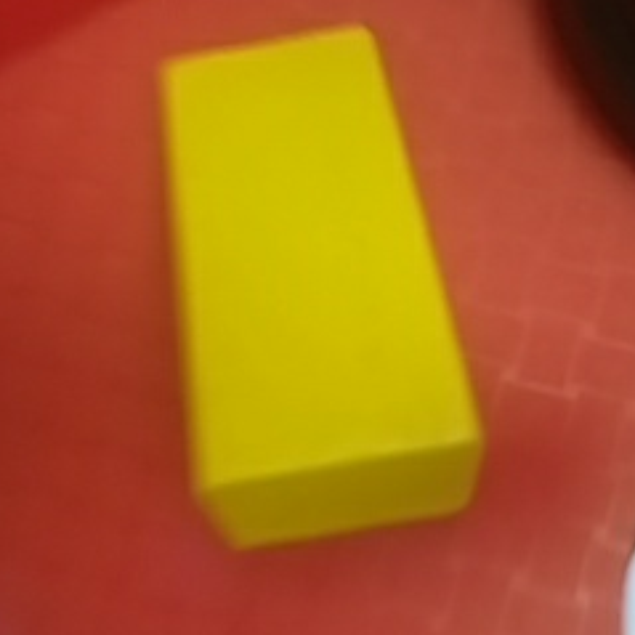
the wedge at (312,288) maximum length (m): 0.063
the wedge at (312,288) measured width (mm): 30
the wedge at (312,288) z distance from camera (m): 0.097
